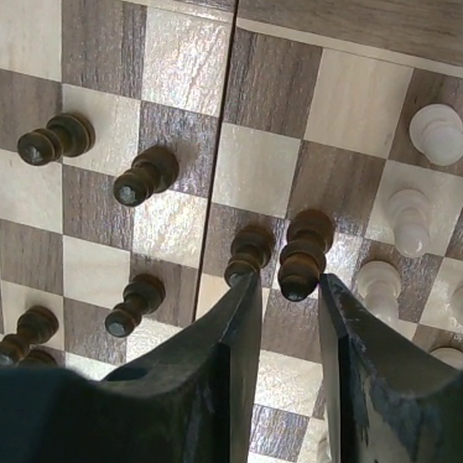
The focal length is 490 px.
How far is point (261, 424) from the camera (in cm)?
22.3
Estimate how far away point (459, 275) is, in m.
0.179
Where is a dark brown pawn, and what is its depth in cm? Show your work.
Pixel: (145, 292)
Edges: (107, 331), (159, 279)
Size in the image = √((159 − 107)² + (331 − 279)²) = 74 px
Real size ≈ 3.0 cm
Distance = focal length × real size ÷ size in the image = 490 × 3.0 ÷ 74 = 19.9 cm
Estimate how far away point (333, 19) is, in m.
0.150
